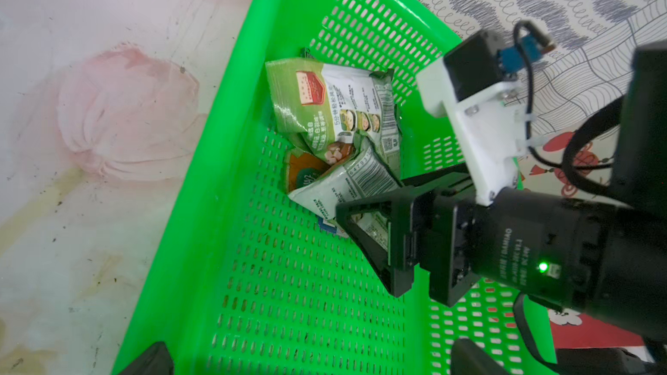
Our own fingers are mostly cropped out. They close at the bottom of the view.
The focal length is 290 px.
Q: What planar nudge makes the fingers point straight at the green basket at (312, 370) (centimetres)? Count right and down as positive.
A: 0.1, 11.8
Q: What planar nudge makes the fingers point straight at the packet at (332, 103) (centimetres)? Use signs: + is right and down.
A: 1.7, -4.4
